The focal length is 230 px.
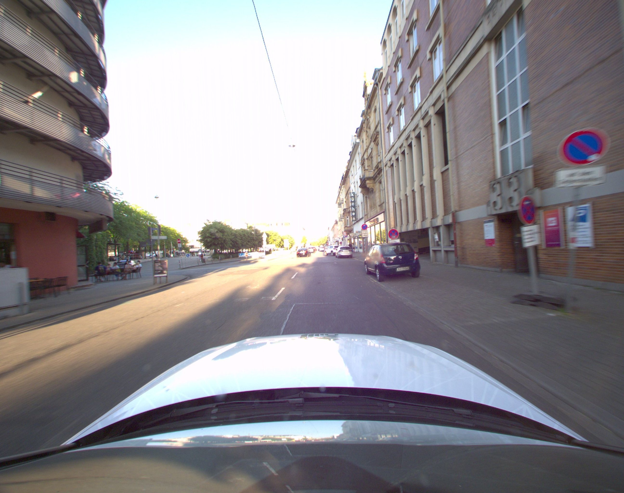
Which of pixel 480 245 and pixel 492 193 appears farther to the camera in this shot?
pixel 480 245

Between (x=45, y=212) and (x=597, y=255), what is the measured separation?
19.5 meters

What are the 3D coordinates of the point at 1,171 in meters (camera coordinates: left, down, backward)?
(10.99, -2.53, -8.15)

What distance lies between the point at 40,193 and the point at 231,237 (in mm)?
41905

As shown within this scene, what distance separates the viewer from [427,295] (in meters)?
6.61

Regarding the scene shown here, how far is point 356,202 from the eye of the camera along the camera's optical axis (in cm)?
3935

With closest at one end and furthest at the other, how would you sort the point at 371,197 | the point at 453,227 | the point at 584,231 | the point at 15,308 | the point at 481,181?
the point at 584,231 → the point at 15,308 → the point at 481,181 → the point at 453,227 → the point at 371,197

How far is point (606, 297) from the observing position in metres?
4.83

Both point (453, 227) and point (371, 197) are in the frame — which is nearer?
point (453, 227)

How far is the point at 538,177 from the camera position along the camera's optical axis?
6768 mm

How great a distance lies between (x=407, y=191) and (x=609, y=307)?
511 inches

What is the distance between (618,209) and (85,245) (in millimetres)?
23044

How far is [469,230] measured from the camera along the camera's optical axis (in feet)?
32.9

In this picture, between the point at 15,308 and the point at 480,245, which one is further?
the point at 480,245

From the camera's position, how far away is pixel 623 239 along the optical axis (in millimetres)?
4950

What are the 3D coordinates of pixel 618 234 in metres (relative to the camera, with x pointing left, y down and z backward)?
(-6.51, -0.23, -5.03)

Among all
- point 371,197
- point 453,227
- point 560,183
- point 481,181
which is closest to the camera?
point 560,183

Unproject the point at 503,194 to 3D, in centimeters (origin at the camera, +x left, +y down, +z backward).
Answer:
(-623, -167, -778)

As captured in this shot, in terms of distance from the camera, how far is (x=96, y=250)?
93.4 feet

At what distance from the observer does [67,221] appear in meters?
11.7

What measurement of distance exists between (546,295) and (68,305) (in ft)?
43.7

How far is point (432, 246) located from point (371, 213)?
1543cm

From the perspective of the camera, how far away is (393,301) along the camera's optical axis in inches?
251
